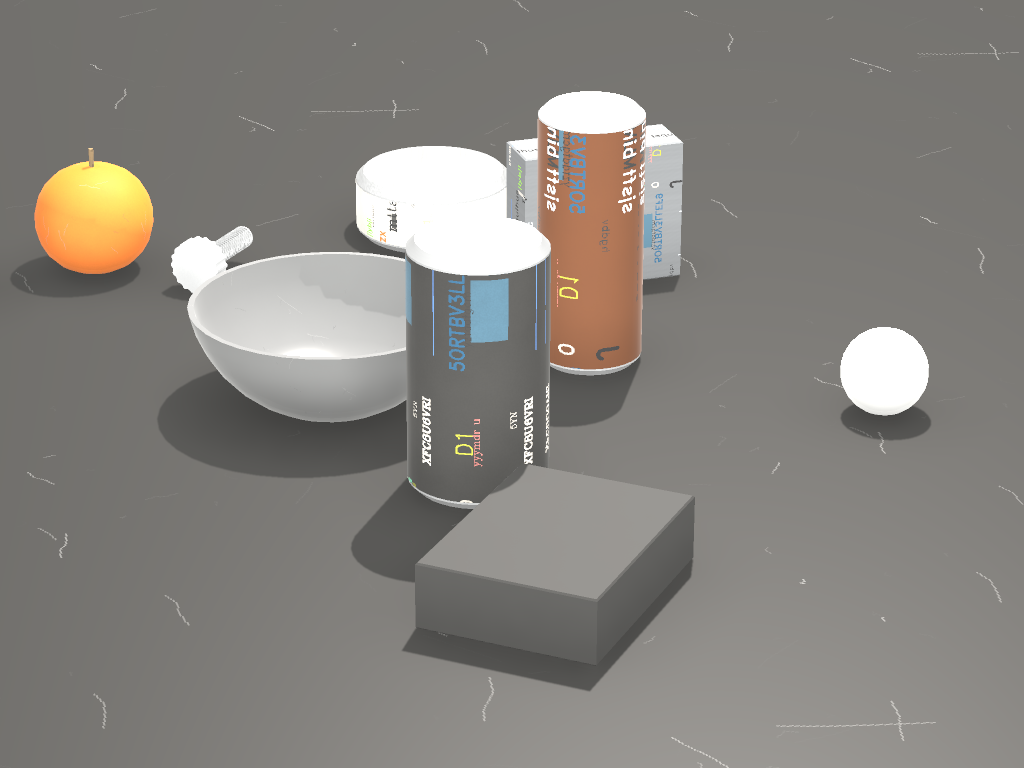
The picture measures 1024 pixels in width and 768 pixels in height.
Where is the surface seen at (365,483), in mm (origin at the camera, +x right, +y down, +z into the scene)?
(-68, 46, 1628)

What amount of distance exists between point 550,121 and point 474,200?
19.2cm

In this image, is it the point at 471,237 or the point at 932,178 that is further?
the point at 932,178

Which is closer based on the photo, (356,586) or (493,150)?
(356,586)

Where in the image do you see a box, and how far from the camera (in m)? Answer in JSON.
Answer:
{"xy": [555, 563], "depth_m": 1.482}

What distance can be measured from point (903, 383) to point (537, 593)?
292mm

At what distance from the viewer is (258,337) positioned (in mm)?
1742

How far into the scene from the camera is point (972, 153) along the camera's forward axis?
6.711 ft

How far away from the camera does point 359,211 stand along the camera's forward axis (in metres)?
1.910

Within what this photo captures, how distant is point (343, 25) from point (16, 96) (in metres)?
0.241

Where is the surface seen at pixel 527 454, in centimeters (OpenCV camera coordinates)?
(0.7, 3.2, 159.7)

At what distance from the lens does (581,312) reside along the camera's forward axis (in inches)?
67.99

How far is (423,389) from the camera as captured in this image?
5.205 ft

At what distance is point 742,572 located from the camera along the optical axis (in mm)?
1545

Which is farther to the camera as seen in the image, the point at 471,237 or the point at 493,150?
the point at 493,150

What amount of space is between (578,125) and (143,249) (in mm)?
293

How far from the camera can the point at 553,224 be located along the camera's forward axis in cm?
171.6

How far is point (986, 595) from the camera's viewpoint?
1.525m
